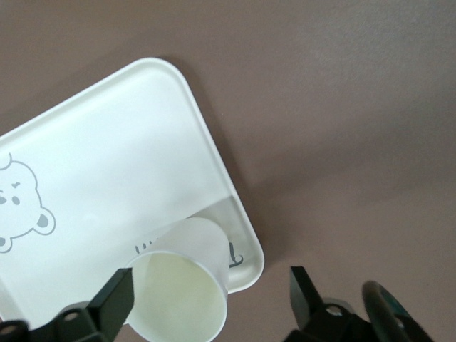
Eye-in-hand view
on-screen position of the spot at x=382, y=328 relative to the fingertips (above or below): Below
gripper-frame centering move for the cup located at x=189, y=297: 2 cm left, then 4 cm down
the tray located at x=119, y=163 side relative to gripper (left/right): Left
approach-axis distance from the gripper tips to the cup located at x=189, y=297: 4 cm
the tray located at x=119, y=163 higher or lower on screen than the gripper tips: Higher
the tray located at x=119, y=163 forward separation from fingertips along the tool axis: 9 cm
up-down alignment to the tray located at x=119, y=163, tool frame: 6 cm up
